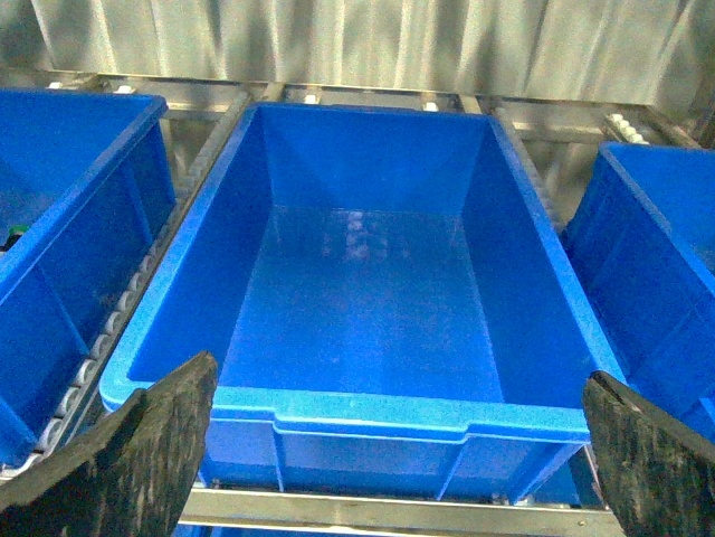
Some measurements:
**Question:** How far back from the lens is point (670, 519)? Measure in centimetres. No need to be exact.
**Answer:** 8

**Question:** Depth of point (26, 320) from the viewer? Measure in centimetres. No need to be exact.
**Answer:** 39

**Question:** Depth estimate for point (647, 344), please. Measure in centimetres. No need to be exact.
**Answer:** 47

